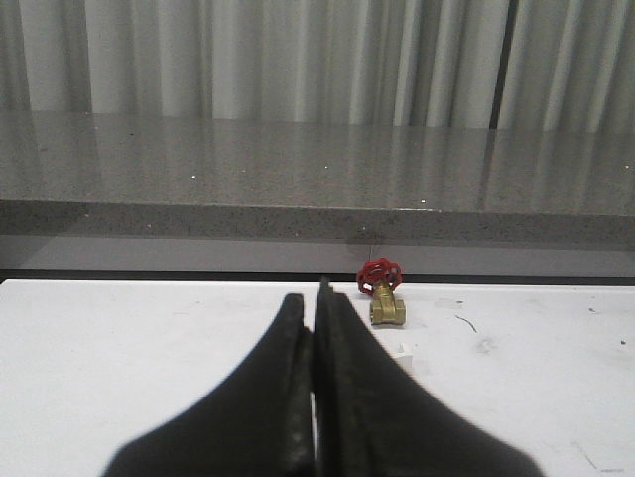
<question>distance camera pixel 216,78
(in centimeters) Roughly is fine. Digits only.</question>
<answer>113</answer>
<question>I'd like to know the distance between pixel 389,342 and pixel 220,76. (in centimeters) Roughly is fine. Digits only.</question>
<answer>85</answer>
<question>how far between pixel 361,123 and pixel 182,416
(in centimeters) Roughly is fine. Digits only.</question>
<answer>115</answer>
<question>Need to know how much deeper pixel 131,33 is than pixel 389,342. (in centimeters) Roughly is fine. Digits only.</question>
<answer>60</answer>
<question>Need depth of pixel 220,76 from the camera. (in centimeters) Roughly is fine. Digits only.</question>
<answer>113</answer>
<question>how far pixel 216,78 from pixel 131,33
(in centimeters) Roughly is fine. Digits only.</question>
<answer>20</answer>
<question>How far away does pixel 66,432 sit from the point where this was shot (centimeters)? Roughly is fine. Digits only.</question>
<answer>35</answer>
